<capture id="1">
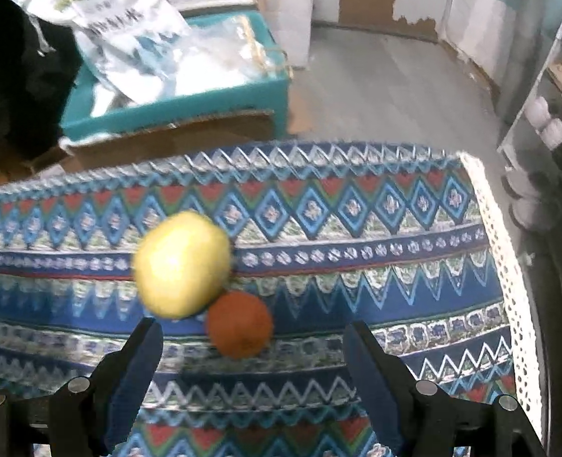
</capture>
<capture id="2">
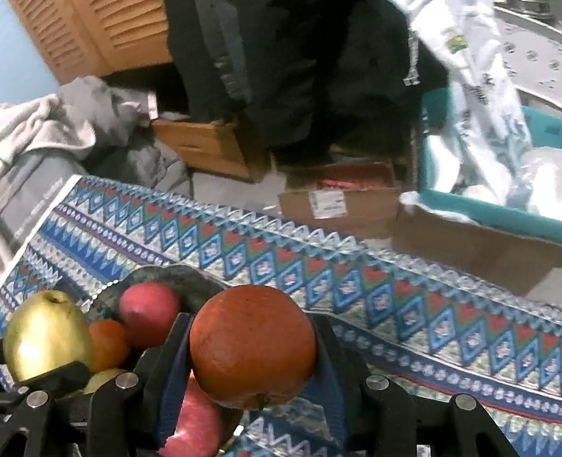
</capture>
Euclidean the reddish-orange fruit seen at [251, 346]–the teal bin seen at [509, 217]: 42 centimeters
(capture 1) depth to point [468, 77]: 115 centimeters
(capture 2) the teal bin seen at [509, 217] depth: 35 centimeters
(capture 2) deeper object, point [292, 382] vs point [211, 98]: point [211, 98]
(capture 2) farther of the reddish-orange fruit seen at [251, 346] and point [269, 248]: point [269, 248]
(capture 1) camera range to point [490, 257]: 23 centimeters
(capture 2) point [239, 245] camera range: 36 centimeters
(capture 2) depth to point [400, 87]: 44 centimeters
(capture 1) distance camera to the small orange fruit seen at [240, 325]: 19 centimeters
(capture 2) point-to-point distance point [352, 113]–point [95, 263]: 51 centimeters
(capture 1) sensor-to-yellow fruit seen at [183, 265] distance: 19 centimeters
